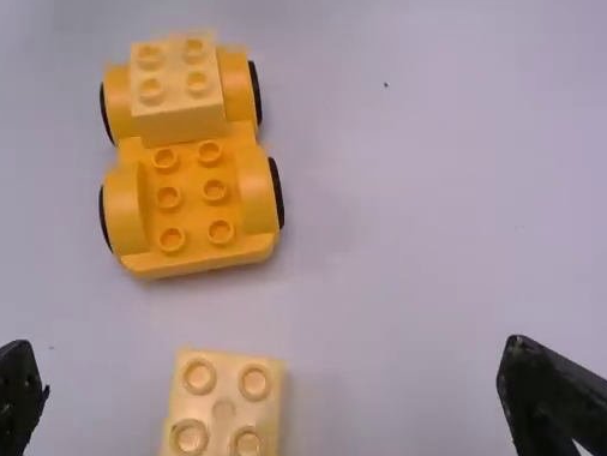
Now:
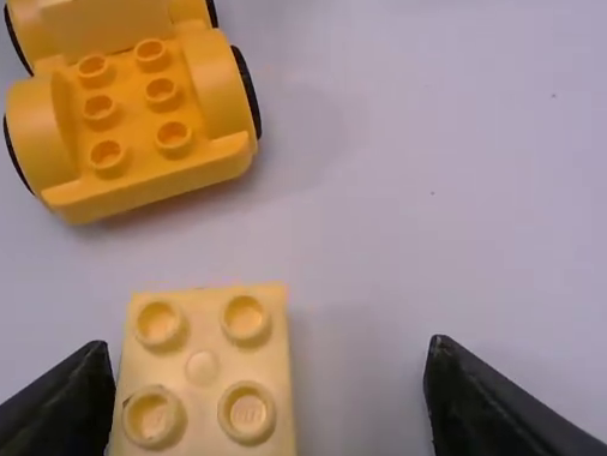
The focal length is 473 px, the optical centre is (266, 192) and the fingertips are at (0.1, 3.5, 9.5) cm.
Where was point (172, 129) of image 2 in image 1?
[219, 223]
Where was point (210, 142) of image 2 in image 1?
[245, 237]
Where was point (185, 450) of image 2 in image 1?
out of view
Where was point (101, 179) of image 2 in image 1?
[165, 255]
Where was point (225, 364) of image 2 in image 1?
[238, 410]
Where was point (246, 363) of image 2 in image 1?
[251, 411]
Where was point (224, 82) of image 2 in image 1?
[261, 193]
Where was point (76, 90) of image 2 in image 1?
[151, 175]
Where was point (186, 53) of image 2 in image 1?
[236, 160]
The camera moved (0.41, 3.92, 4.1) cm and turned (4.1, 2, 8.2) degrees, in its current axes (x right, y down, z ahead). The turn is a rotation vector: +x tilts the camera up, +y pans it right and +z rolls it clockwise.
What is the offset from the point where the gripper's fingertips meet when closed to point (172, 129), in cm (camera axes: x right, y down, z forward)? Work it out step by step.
Same point in image 1: (219, 223)
Lens distortion: small
Without the rotation = (219, 223) rotated by (-4.1, -2, -8.2) degrees = (209, 265)
Parallax in y = 265 − 129 = 136 px
Pixels from centre = 265 − 192 = 73 px
Depth = (focal length × move down − pixels from centre × move ahead) / parallax = (473 × 3.92 − 73 × 4.1) / 136 = (1854.16 − 299.3) / 136 = 1554.86 / 136 = 11.4 cm
Right of the camera = (x − centre x) × depth / focal length = (172 − 266) × 11.4 / 473 = -2.3 cm
Down from the camera = (y − centre y) × depth / focal length = (129 − 192) × 11.4 / 473 = -1.5 cm
Offset = (right, down, depth) − fingertips = (-2.3, -1.5, 11.4) − (0.1, 3.5, 9.5) = (-2.4, -5.0, 1.9) cm
Is that point where the fingertips would close? no
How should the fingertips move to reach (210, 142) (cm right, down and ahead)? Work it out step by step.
Same point in image 1: (245, 237)
Lens distortion: small
Without the rotation = (245, 237) rotated by (-4.1, -2, -8.2) degrees = (237, 275)
Parallax in y = 275 − 142 = 133 px
Pixels from centre = 275 − 192 = 83 px
Depth = (focal length × move down − pixels from centre × move ahead) / parallax = (473 × 3.92 − 83 × 4.1) / 133 = (1854.16 − 340.3) / 133 = 1513.86 / 133 = 11.4 cm
Right of the camera = (x − centre x) × depth / focal length = (210 − 266) × 11.4 / 473 = -1.3 cm
Down from the camera = (y − centre y) × depth / focal length = (142 − 192) × 11.4 / 473 = -1.2 cm
Offset = (right, down, depth) − fingertips = (-1.3, -1.2, 11.4) − (0.1, 3.5, 9.5) = (-1.4, -4.7, 1.9) cm
Is that point where the fingertips would close? no
